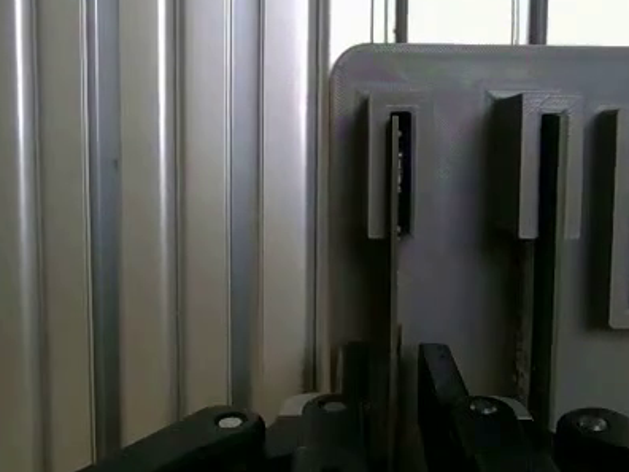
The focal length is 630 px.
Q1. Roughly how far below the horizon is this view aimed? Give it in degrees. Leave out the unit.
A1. 82

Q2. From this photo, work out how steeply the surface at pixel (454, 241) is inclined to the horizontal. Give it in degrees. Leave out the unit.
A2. 0

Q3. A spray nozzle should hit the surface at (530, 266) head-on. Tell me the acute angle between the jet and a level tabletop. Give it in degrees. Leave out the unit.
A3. 0

